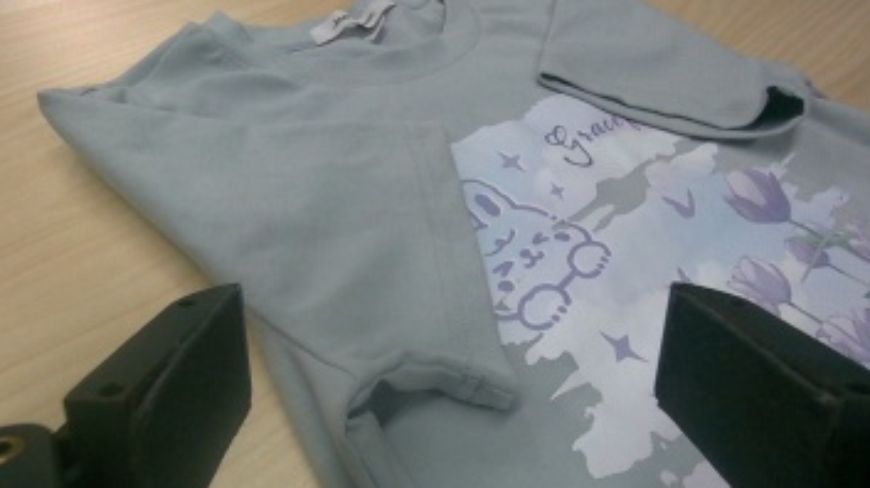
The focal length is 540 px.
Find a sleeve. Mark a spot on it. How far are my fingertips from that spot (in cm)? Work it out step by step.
Where the fingertips would meet: pixel (450, 309), depth ≈ 11.2 cm
Sleeve: pixel (629, 60), depth ≈ 29.8 cm
Ahead = object depth - fingertip depth = 29.8 - 11.2 = 18.6 cm
Right of the fingertips ≈ 11.9 cm
Down from the fingertips ≈ -12.9 cm
Total distance = √(ahead² + right² + down²) = √(18.6² + 11.9² + (-12.9)²) = 25.6 cm
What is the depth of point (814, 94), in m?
0.288
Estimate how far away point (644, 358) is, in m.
0.184
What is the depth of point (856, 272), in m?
0.215
